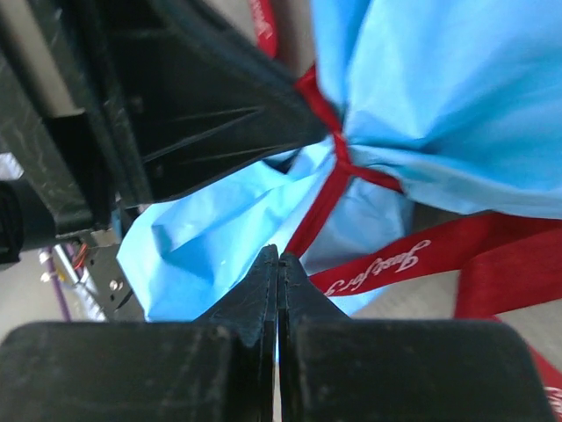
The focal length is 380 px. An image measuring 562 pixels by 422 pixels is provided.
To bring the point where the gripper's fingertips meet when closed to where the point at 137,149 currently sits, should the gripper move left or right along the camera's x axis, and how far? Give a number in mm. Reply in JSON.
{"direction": "left", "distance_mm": 43}

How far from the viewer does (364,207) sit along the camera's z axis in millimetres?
166

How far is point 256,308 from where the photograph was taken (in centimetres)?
8.5

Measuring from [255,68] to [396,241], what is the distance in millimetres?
96

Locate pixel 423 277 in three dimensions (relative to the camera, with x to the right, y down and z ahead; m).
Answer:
(0.076, 0.035, 0.201)

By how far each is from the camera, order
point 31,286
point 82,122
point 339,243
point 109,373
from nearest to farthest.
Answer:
point 109,373, point 82,122, point 339,243, point 31,286

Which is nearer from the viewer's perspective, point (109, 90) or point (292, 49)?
point (109, 90)

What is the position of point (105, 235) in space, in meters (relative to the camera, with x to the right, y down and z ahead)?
(-0.056, 0.008, 0.122)

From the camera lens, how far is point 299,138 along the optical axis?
158 mm

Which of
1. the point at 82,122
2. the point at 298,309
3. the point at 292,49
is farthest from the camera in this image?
the point at 292,49

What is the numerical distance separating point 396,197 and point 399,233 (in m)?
0.017

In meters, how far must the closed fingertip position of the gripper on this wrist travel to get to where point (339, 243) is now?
0.035

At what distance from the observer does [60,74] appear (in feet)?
0.274

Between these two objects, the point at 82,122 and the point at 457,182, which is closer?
the point at 82,122

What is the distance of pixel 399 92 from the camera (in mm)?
131

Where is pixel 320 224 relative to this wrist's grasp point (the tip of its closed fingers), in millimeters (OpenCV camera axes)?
(18, -11, 17)

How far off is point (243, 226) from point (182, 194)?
2.88 inches

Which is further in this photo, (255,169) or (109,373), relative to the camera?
(255,169)

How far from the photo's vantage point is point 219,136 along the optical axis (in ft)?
0.466

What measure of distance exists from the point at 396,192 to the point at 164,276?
0.425 ft

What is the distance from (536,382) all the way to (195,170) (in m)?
0.132

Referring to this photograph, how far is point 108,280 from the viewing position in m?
0.349

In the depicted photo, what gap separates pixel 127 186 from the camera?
12.8 centimetres

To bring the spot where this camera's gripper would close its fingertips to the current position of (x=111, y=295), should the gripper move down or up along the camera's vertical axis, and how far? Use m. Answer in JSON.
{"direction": "down", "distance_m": 0.061}

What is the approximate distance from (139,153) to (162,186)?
0.023 metres

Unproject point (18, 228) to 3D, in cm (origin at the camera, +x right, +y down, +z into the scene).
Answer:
(-20.0, 1.3, 29.0)

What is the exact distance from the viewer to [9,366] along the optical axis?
0.105 ft
